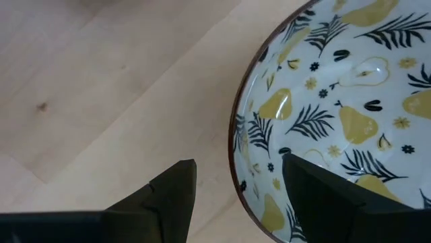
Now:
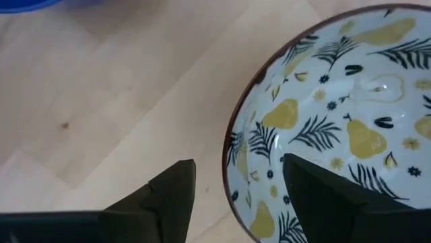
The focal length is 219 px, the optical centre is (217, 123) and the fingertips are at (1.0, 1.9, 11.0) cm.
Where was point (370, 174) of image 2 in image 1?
[366, 158]
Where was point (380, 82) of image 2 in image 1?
[366, 65]
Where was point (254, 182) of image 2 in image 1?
[257, 174]
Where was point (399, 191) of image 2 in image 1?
[396, 171]
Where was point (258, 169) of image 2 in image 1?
[259, 161]
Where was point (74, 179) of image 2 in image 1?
[49, 172]
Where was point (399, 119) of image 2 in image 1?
[387, 100]
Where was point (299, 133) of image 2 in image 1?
[294, 124]
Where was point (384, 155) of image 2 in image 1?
[377, 138]
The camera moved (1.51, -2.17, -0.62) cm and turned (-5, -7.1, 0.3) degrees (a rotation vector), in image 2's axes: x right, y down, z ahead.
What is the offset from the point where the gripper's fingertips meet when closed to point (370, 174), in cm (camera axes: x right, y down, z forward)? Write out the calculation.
Match in image 1: (366, 158)
Lens distortion: small
Corrected for the turn = (366, 158) rotated by (5, 7.1, -0.3) degrees = (408, 140)
Disparity in x = 408 - 370 = 38 px
Pixels from centre = 408 - 217 = 191 px
Depth = (focal length * move right - pixels from centre * move ahead) / disparity = (219 * 1.51 - 191 * (-0.62)) / 38 = (330.69 - (-118.42)) / 38 = 449.11 / 38 = 11.8 cm
Right of the camera = (x - centre x) * depth / focal length = (370 - 217) * 11.8 / 219 = 8.2 cm
Down from the camera = (y - centre y) * depth / focal length = (174 - 123) * 11.8 / 219 = 2.7 cm
From the fingertips = (right, down, depth) - fingertips = (8.2, 2.7, 11.8) - (1.0, 1.9, 11.0) = (7.2, 0.8, 0.8) cm
Between the fingers? no
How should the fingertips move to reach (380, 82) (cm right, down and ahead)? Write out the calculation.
Match in image 1: (366, 65)
Lens distortion: small
Corrected for the turn = (366, 65) rotated by (5, 7.1, -0.3) degrees = (415, 36)
Disparity in y = 36 - 82 = -46 px
Pixels from centre = 36 - 123 = -87 px
Depth = (focal length * move down - pixels from centre * move ahead) / disparity = (219 * (-2.17) - (-87) * (-0.62)) / (-46) = (-475.23 - 53.94) / (-46) = -529.17 / (-46) = 11.5 cm
Right of the camera = (x - centre x) * depth / focal length = (380 - 217) * 11.5 / 219 = 8.6 cm
Down from the camera = (y - centre y) * depth / focal length = (82 - 123) * 11.5 / 219 = -2.2 cm
From the fingertips = (right, down, depth) - fingertips = (8.6, -2.2, 11.5) - (1.0, 1.9, 11.0) = (7.6, -4.1, 0.5) cm
Between the fingers? no
